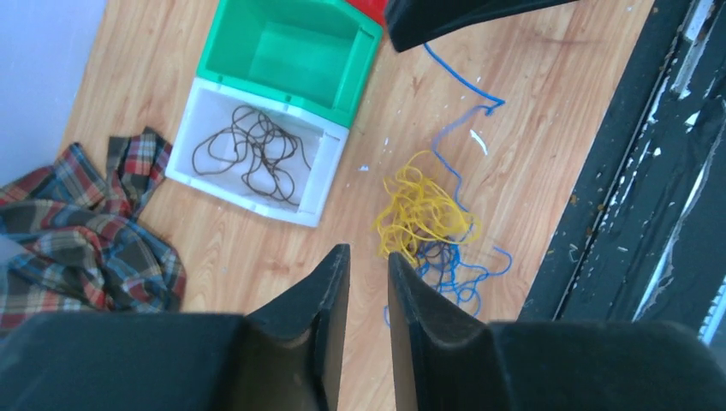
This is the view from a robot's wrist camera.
[request] Which is the far one, the surface at (447, 319) or the surface at (264, 148)?
[reply] It would be the surface at (264, 148).
[request] Which is the far one, the surface at (402, 146) or the surface at (32, 162)?
[reply] It would be the surface at (32, 162).
[request] Which is the far one, the surface at (638, 163) or the surface at (161, 300)?
[reply] It would be the surface at (161, 300).
